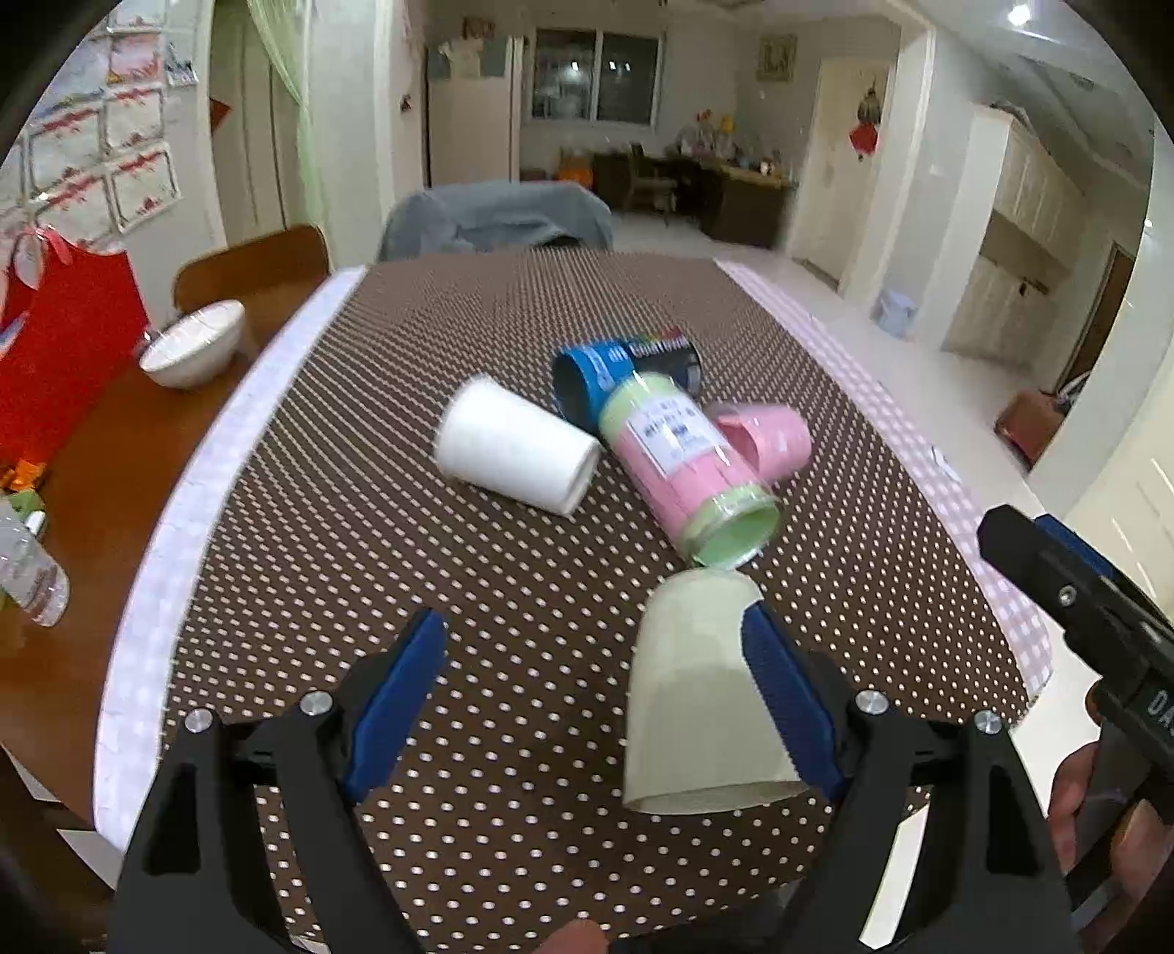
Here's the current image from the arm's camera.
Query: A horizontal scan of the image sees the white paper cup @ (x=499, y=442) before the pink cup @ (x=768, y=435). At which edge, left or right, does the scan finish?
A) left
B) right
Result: B)
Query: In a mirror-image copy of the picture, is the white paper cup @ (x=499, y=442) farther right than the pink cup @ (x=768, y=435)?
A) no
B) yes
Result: B)
